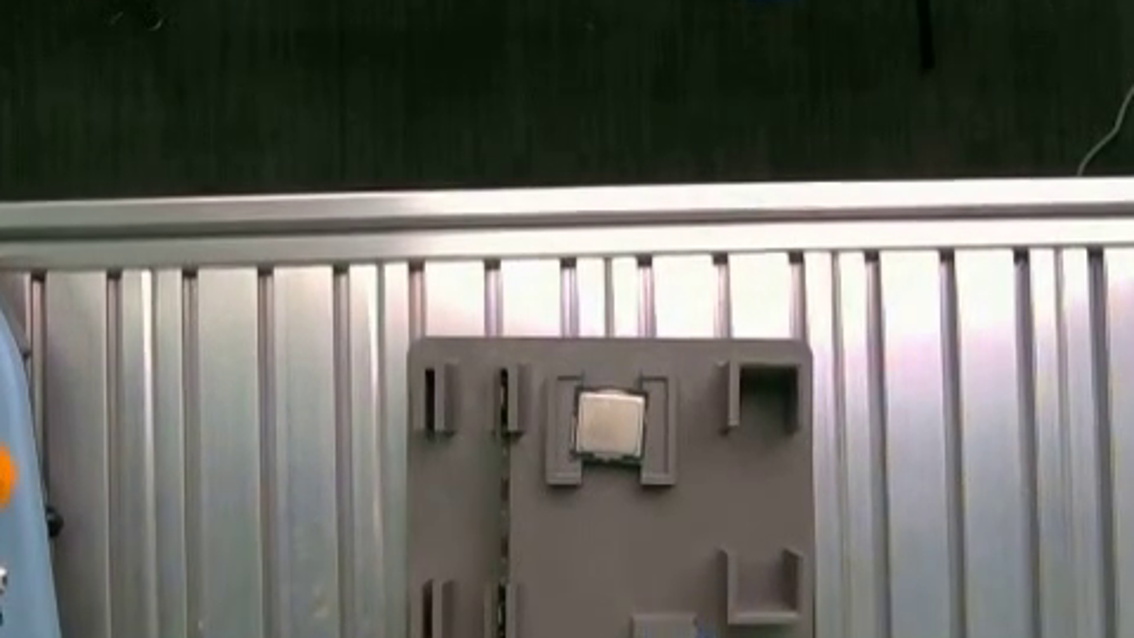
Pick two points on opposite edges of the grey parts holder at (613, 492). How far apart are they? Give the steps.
True size ≈ 20.1 cm
Edge pixels: (410, 552), (812, 556)
Apparent size = √((812 − 410)² + (556 − 552)²) = 402 px
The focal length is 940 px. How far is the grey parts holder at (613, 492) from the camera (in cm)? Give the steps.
Distance = focal length × true size / apparent size = 940 × 20.1 / 402 = 47.0 cm
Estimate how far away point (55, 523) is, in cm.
45.8
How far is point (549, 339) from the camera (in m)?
0.477
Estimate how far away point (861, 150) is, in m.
1.324
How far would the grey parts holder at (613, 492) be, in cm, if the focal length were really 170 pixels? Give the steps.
Distance = focal length × true size / apparent size = 170 × 20.1 / 402 = 8.5 cm
